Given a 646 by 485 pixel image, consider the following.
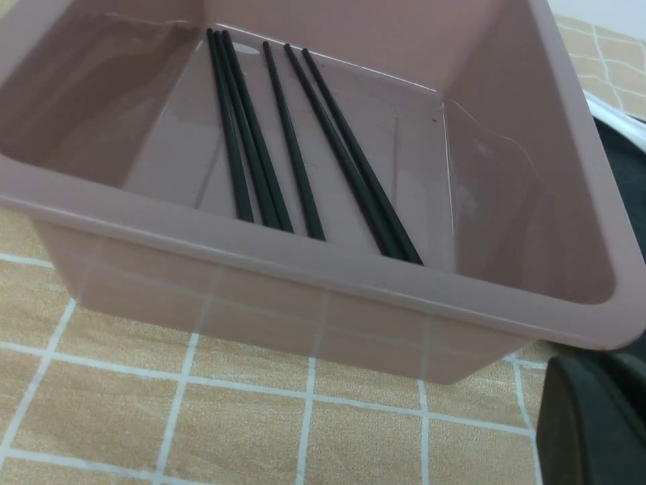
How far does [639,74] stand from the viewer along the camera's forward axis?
0.548m

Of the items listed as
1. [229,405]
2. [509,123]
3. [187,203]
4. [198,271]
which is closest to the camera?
[198,271]

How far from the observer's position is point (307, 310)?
0.682ft

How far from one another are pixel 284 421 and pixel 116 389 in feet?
0.200

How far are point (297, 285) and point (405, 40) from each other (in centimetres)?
26.3

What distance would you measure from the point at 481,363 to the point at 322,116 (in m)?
0.190

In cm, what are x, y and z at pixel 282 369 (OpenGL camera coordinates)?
(-1.6, -5.0, -24.2)

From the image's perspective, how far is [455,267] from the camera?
12.17 inches

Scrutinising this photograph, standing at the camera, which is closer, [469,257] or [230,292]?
[230,292]

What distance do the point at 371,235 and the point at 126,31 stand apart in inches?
5.75

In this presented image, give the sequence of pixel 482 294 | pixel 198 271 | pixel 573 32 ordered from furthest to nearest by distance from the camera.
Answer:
pixel 573 32, pixel 198 271, pixel 482 294

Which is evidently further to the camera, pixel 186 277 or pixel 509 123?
pixel 509 123

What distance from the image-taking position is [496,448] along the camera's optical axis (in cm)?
24.2

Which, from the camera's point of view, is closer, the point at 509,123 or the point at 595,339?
the point at 595,339

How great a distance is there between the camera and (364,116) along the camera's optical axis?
14.88 inches

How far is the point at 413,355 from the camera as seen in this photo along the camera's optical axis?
0.230 metres

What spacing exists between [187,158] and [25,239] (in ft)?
0.283

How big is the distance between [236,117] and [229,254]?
0.195 m

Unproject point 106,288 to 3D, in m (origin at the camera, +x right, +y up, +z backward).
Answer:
(-0.075, -0.016, -0.216)

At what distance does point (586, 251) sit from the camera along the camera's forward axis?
22.0 cm

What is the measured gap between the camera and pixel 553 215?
0.827 ft

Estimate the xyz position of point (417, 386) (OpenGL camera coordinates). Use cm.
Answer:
(4.0, -6.0, -25.2)

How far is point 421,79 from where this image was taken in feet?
1.374
